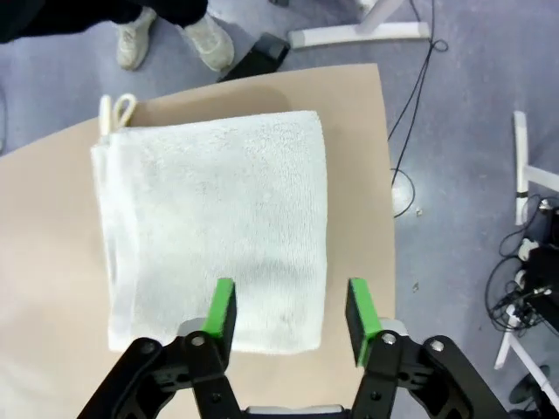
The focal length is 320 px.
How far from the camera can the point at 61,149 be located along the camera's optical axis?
250 mm

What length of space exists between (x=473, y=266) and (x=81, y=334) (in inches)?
57.03

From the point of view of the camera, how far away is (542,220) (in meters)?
1.154

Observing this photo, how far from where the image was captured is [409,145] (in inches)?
43.25

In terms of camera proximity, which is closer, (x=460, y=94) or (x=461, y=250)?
(x=460, y=94)

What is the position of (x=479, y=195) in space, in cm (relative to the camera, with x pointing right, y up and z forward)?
(82.5, 9.6, 114.3)

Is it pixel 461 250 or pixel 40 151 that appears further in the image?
pixel 461 250

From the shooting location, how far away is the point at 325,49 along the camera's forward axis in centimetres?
100.2

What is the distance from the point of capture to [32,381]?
36.5cm

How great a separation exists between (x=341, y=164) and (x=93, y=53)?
126.9 centimetres

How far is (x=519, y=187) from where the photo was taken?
3.602 ft

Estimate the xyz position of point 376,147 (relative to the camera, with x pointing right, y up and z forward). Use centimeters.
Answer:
(7.7, 5.7, 24.3)

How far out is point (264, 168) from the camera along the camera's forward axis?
0.684 ft

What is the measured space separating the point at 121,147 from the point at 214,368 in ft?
0.604

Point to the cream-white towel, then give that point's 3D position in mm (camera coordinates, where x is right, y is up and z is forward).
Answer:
[214,223], at (-48, -3, 222)

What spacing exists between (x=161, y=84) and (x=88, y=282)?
0.963 m

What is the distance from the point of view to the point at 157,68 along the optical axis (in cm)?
102.0

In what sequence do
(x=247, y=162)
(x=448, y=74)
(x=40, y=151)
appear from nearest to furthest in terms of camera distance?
(x=247, y=162) < (x=40, y=151) < (x=448, y=74)
